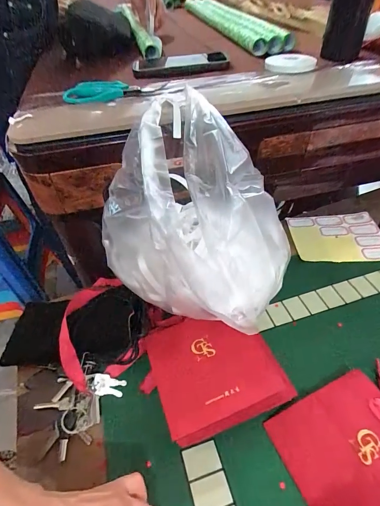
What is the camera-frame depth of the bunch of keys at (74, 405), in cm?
39.0
